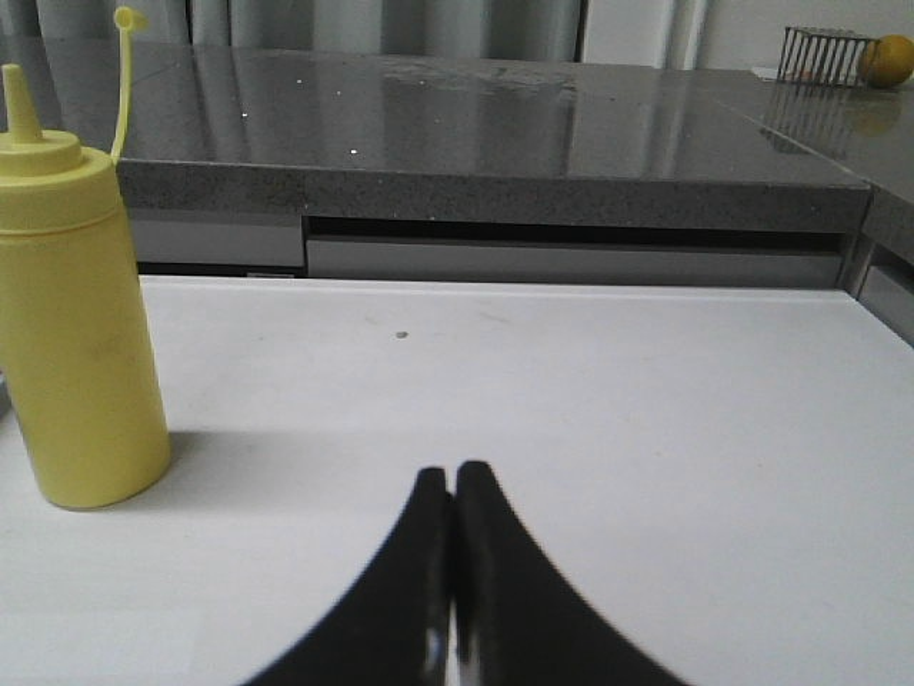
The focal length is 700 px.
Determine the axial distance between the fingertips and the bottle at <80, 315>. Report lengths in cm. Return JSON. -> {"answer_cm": 18}
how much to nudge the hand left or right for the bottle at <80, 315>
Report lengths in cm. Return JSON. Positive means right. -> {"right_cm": -16}
